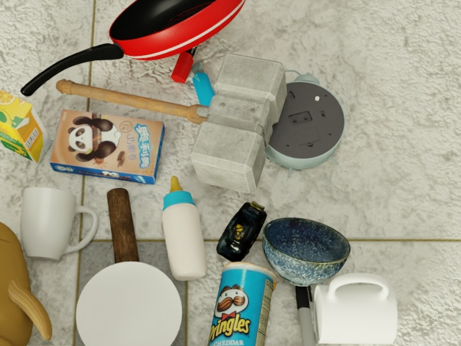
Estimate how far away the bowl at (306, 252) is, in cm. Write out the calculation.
Edges: (263, 249), (350, 249)
Actual size parallel to the image plane: about 11.4 cm
Size in the image = 350 - 263 = 87 px
Focal length: about 670 px
Depth = focal length * actual size / size in the image = 670 * 11.4 / 87 = 87.8 cm
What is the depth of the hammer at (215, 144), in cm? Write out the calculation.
Edges: (56, 83), (267, 146)
Actual size parallel to the image plane: about 30.2 cm
Size in the image = sqrt((267 - 56)^2 + (146 - 83)^2) = 220 px
Depth = focal length * actual size / size in the image = 670 * 30.2 / 220 = 92.0 cm
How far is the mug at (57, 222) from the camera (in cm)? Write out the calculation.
Edges: (20, 223), (98, 223)
Actual size parallel to the image plane: about 10.6 cm
Size in the image = 98 - 20 = 78 px
Depth = focal length * actual size / size in the image = 670 * 10.6 / 78 = 91.1 cm
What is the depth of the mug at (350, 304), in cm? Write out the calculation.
Edges: (315, 308), (397, 308)
Actual size parallel to the image plane: about 10.1 cm
Size in the image = 397 - 315 = 82 px
Depth = focal length * actual size / size in the image = 670 * 10.1 / 82 = 82.5 cm
